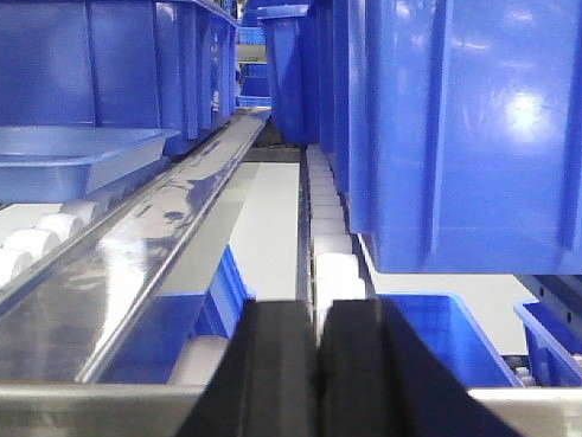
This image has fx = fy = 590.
(1) Is the point at column 82, row 315 further back in the scene than the point at column 66, row 277? True or false?
Solution: False.
(2) Between the point at column 388, row 321 and the point at column 82, row 315, how far is it?
Solution: 17.2 centimetres.
(3) Of the point at column 27, row 406 and the point at column 395, row 74, which lies nearer to the camera?
Solution: The point at column 27, row 406.
(4) Relative to the camera, is the point at column 388, row 321 farther off than the point at column 574, row 291? True or false?
Solution: False.
(5) Is the separation between the point at column 26, row 8 and the camera under 20 centimetres? True or false?
Solution: False.
